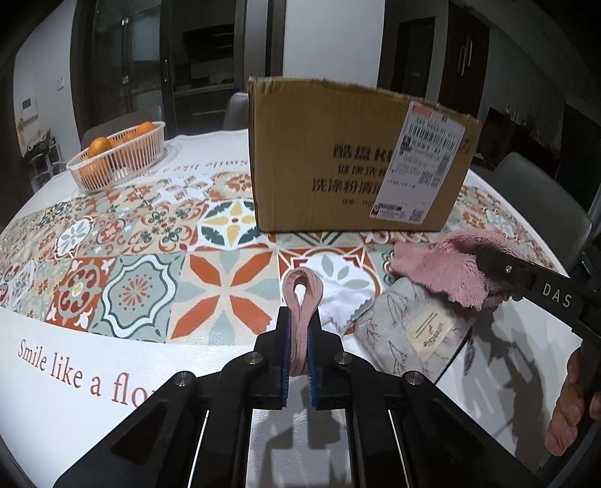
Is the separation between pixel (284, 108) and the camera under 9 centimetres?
No
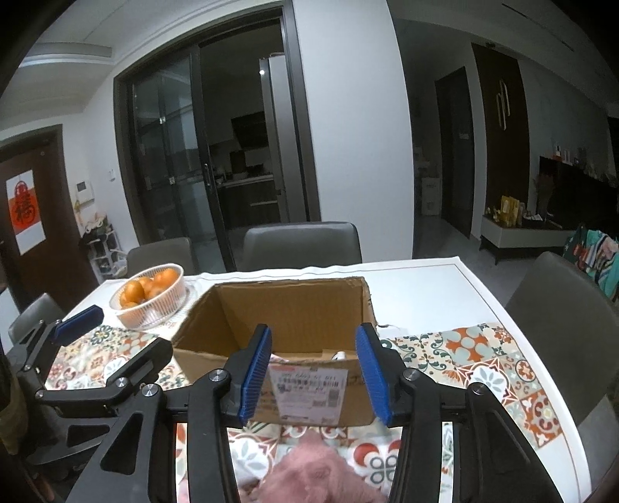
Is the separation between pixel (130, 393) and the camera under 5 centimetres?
No
